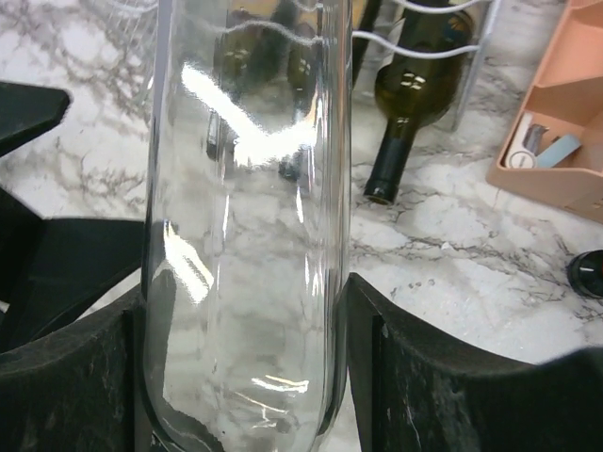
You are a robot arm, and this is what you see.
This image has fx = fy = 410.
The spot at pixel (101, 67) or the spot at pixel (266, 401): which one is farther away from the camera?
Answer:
The spot at pixel (101, 67)
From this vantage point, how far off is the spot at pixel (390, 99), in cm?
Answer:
About 37.4 cm
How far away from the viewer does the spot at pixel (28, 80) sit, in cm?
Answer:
About 54.2 cm
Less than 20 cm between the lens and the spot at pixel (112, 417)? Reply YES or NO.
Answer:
YES
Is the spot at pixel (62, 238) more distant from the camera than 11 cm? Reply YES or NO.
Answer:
YES
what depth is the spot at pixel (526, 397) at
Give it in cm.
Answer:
About 4.7 cm
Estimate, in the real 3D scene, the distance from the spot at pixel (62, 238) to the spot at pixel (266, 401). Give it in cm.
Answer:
About 15.5 cm
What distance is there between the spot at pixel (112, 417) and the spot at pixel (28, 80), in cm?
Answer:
About 61.9 cm
